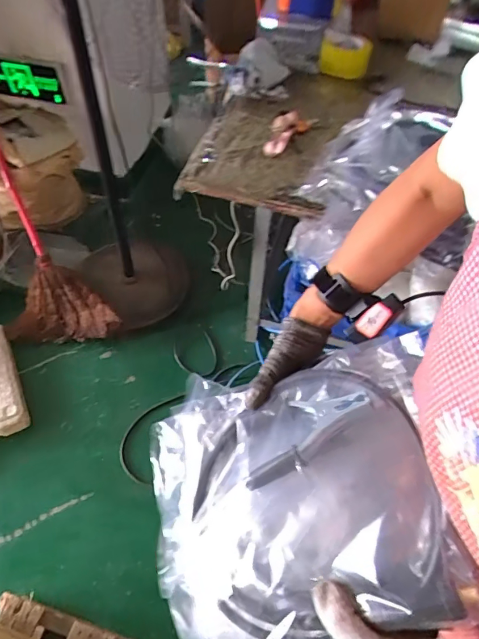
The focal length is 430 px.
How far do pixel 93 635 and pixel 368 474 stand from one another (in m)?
0.82

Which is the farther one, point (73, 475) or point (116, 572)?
point (73, 475)

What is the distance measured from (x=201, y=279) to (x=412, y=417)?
1.28 metres

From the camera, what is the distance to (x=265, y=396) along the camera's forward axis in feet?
1.53

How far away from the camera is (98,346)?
1.44 metres

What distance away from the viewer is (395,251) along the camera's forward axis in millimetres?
434

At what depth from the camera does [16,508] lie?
1.14 metres

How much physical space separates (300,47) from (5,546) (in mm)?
1426

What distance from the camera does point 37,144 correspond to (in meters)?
1.57

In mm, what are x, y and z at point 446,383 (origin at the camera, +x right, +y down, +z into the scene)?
(138, 43, 288)

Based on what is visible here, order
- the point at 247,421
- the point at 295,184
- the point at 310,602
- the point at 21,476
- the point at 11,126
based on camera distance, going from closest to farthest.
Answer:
the point at 310,602 < the point at 247,421 < the point at 295,184 < the point at 21,476 < the point at 11,126

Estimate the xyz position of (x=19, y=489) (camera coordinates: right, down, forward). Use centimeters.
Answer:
(-59.6, 45.9, 116.8)

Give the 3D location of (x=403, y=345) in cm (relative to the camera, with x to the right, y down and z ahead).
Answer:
(16.7, 2.6, 43.8)

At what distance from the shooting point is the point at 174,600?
1.421ft

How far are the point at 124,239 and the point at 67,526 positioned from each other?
1.03m

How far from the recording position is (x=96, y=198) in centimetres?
179.8

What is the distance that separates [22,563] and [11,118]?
1473mm

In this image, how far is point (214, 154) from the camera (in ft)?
2.75

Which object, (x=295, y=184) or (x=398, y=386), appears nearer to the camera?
(x=398, y=386)

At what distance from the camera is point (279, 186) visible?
0.79m

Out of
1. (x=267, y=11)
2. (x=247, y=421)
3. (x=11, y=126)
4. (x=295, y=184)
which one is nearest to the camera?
(x=247, y=421)
